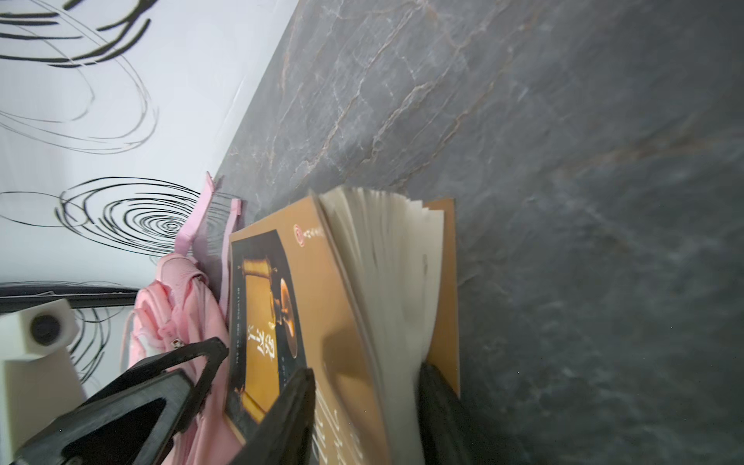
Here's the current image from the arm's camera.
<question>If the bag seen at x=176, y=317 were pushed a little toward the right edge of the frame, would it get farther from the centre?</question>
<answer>No</answer>
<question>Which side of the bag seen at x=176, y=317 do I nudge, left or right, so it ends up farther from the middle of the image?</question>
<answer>Right</answer>
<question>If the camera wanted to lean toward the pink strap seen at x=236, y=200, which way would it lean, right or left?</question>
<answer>Left</answer>
